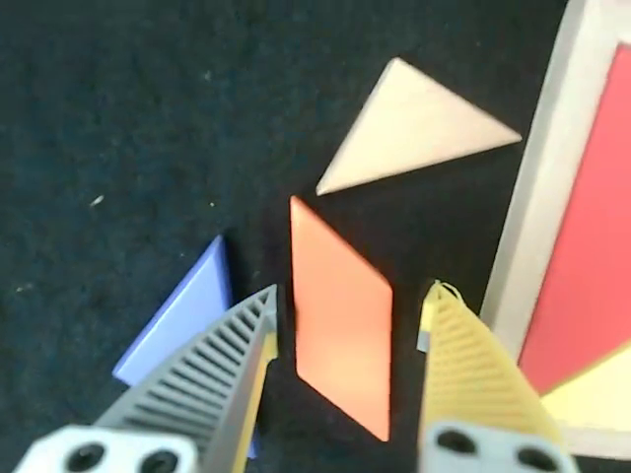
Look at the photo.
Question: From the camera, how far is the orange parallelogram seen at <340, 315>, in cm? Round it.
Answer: I'd say 12 centimetres.

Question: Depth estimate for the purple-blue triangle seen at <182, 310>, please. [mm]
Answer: 117 millimetres, roughly.

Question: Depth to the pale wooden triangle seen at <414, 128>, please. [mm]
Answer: 107 millimetres, roughly.

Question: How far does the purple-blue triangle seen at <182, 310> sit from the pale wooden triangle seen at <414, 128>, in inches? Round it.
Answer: Looks like 3 inches.

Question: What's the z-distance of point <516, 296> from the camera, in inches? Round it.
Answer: 5 inches.

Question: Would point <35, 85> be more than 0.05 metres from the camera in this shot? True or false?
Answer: true

